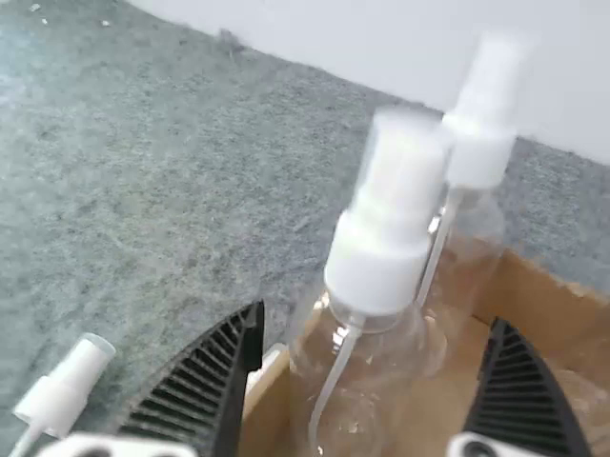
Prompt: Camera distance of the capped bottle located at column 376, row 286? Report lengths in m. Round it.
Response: Roughly 0.12 meters from the viewpoint.

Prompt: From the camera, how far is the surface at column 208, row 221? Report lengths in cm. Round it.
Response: It's 31 centimeters away.

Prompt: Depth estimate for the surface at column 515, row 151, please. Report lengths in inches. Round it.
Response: Around 16 inches.

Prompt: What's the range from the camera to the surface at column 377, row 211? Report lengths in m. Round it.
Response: Close to 0.11 meters.

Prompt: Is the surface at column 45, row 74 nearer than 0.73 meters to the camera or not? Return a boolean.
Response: True

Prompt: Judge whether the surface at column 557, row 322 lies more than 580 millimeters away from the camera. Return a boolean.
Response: False

